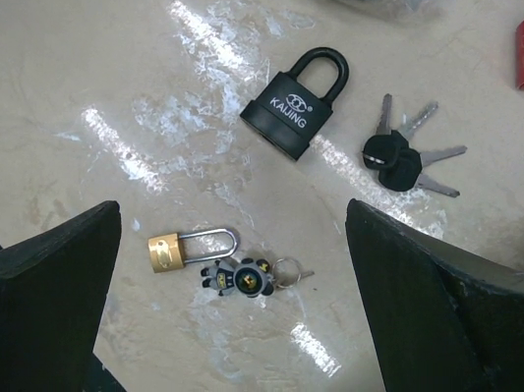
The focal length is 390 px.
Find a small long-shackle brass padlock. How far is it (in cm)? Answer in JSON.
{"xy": [167, 256], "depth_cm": 31.5}
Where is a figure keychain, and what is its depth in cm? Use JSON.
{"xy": [255, 279], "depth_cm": 29.3}
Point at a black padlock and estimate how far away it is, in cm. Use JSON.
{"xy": [285, 114], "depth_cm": 28.9}
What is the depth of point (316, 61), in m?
0.31
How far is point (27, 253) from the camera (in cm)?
9.1
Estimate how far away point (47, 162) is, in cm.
34.8
